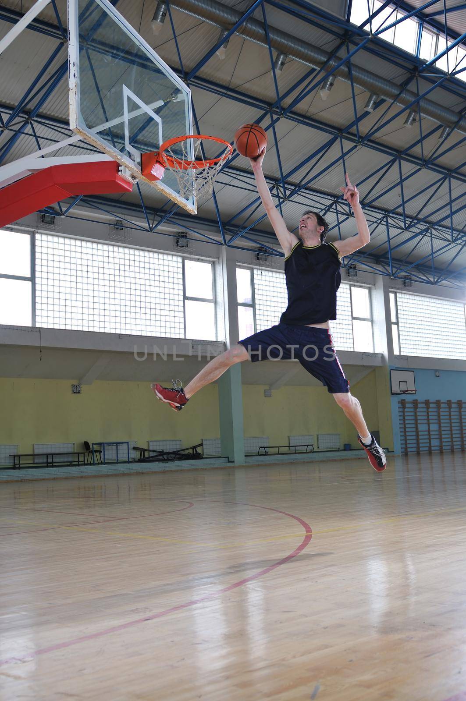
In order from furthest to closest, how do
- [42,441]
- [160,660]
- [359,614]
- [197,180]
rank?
[42,441], [197,180], [359,614], [160,660]

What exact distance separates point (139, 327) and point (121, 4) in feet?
31.2

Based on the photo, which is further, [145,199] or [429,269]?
[429,269]

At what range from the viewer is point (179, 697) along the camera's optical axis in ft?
5.37

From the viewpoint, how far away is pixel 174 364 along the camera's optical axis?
21.0 m

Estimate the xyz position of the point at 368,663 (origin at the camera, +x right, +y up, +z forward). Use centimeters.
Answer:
(41, -94, 184)

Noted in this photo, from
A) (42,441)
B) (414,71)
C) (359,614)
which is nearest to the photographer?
(359,614)

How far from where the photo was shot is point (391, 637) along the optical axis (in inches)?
82.1

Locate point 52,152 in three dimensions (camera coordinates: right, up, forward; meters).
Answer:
(-4.69, 5.14, 15.88)

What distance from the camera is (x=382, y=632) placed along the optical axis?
2145 millimetres

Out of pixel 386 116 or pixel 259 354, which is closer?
pixel 259 354

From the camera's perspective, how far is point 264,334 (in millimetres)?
4648

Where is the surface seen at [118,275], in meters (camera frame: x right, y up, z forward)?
(-3.57, 2.35, 19.11)

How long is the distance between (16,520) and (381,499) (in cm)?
423

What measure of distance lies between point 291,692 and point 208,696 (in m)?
0.22

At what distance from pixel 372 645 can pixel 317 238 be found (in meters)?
3.42

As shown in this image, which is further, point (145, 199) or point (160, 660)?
point (145, 199)

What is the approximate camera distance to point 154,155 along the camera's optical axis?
26.0ft

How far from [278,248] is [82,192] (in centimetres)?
1566

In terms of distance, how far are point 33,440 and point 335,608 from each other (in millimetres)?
17820

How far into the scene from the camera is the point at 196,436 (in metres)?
22.6

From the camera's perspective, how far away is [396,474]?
42.5ft

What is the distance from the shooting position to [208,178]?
29.3ft
